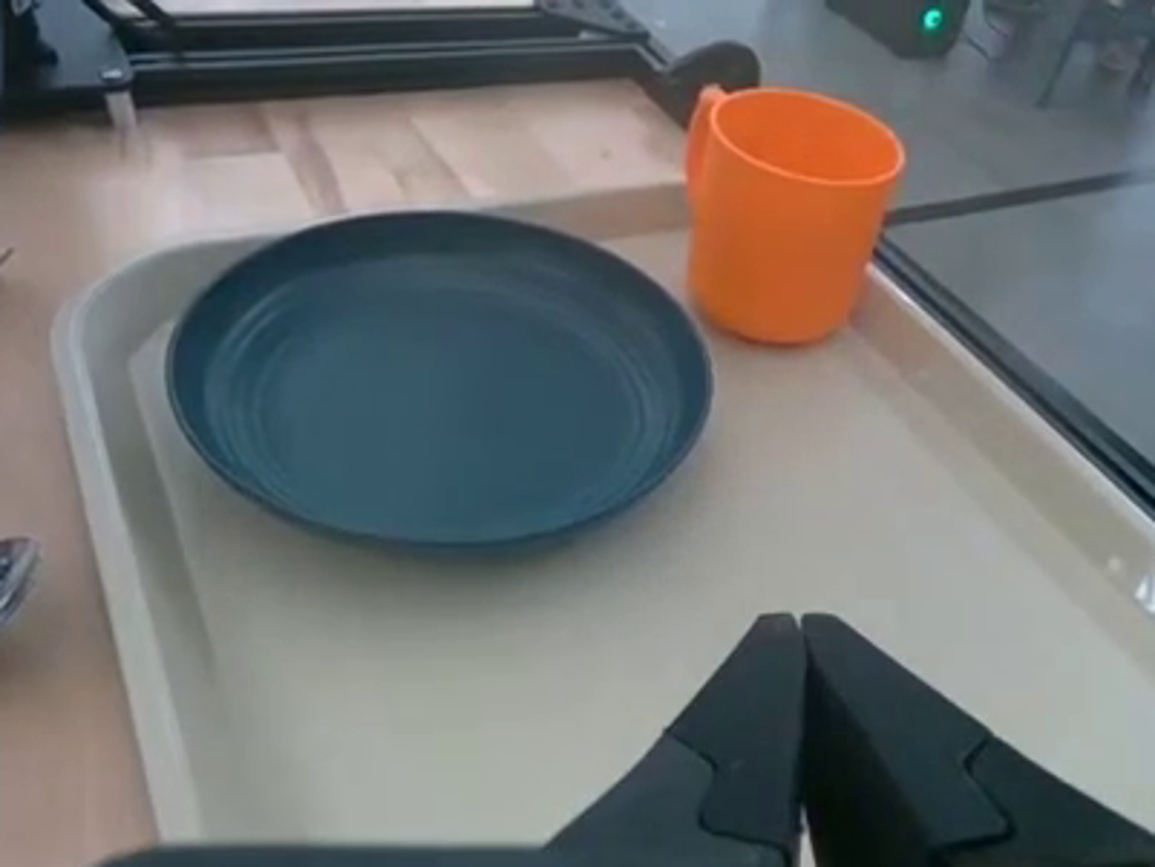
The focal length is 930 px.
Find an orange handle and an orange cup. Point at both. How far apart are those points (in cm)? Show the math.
Orange handle: pixel (715, 96), depth ≈ 42.8 cm
Orange cup: pixel (790, 260), depth ≈ 40.7 cm
Offset across the image ≈ 8.8 cm
Depth offset = 42.8 − 40.7 = 2.1 cm
Straight-line distance = √(offset across the image² + depth offset²) = √(8.8² + 2.1²) = 9.0 cm
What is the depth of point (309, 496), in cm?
32.1
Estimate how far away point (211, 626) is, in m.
0.291
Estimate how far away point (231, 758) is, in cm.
26.2
